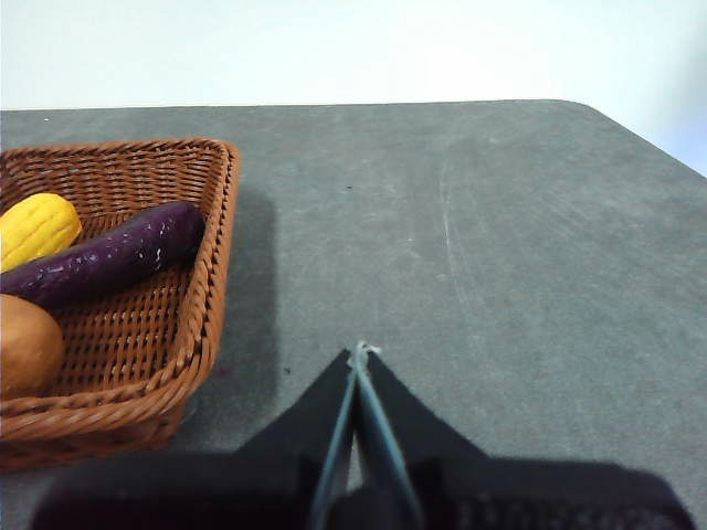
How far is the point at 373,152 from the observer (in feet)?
1.868

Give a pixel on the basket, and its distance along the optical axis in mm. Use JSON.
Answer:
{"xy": [189, 320], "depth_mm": 225}

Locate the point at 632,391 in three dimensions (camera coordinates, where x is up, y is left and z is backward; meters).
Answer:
(-0.072, -0.152, -0.282)

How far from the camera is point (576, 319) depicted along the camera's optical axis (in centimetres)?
33.2

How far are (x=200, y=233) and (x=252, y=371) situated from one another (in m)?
0.113

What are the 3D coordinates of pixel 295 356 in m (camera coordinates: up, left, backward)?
(-0.055, 0.040, -0.296)

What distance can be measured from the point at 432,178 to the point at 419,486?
46.7 centimetres

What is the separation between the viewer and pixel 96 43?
0.633 meters

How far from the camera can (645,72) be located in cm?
73.9

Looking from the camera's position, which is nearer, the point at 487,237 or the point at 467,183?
the point at 487,237

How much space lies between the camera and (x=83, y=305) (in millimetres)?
312

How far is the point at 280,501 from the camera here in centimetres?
5.3

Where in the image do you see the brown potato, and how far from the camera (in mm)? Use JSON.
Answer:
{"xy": [24, 346], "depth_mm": 220}

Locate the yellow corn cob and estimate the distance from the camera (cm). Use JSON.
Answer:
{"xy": [35, 226], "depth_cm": 31.7}

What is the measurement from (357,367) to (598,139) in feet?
2.012

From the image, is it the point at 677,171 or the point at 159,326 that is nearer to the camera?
the point at 159,326

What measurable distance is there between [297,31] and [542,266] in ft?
1.532

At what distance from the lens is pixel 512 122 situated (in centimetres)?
67.4

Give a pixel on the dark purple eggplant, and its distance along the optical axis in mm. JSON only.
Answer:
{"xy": [112, 260], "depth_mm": 292}

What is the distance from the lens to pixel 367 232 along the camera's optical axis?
42.0 cm

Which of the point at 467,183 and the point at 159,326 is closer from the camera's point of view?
the point at 159,326
